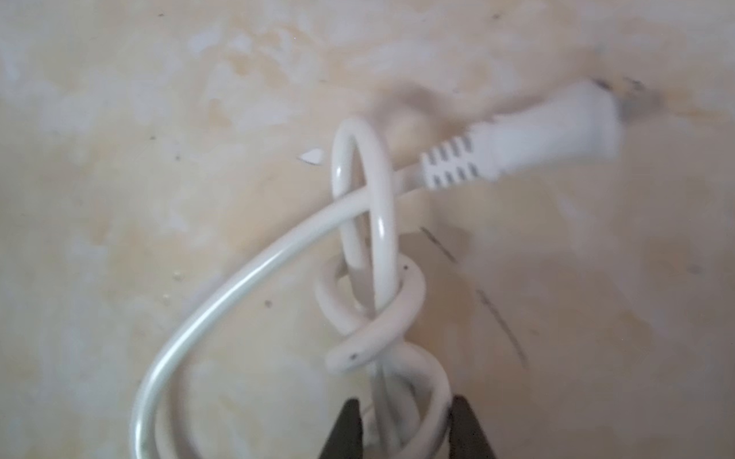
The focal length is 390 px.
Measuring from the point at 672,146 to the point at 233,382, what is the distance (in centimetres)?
14.4

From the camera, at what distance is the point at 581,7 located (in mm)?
112

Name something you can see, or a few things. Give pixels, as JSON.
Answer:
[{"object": "knotted white cord", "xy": [378, 322]}, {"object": "white plug", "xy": [551, 137]}]

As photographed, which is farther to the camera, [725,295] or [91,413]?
[91,413]

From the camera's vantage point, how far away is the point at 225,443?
12.1 cm

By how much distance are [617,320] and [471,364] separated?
0.042 meters

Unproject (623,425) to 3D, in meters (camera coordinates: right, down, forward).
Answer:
(0.068, 0.048, 0.100)

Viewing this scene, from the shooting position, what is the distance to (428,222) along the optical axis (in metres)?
0.115

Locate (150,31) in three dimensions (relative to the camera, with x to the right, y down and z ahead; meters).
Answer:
(-0.077, -0.067, 0.142)

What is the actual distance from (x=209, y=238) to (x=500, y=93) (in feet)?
0.333

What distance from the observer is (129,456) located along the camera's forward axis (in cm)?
12.6

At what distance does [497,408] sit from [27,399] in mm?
146

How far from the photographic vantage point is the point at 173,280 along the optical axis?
13.0 centimetres

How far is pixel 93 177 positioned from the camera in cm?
14.0

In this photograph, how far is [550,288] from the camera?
0.350 ft

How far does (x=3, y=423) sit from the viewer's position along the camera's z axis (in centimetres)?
13.6

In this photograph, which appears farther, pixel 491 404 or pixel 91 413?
pixel 91 413
